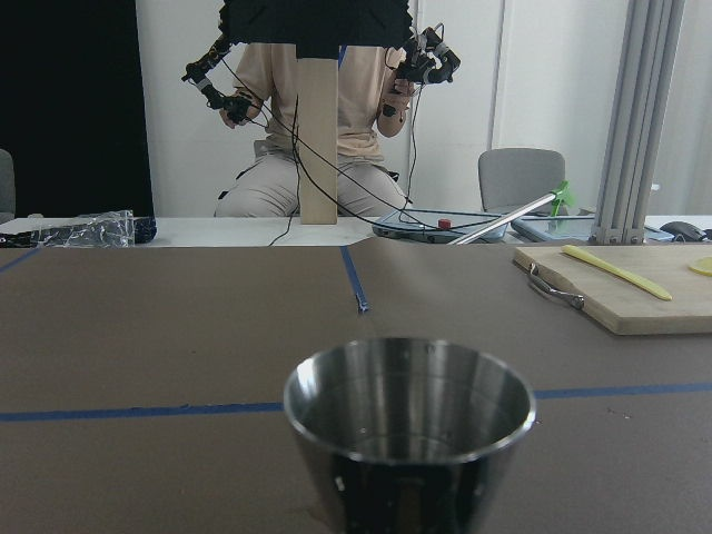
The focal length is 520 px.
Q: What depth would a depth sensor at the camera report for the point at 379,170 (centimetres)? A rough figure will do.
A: 166
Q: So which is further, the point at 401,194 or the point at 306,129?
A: point at 401,194
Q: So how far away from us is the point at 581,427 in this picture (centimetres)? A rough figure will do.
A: 32
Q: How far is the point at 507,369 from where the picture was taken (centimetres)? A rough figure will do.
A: 24
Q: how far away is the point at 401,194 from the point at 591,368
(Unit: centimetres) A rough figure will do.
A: 126
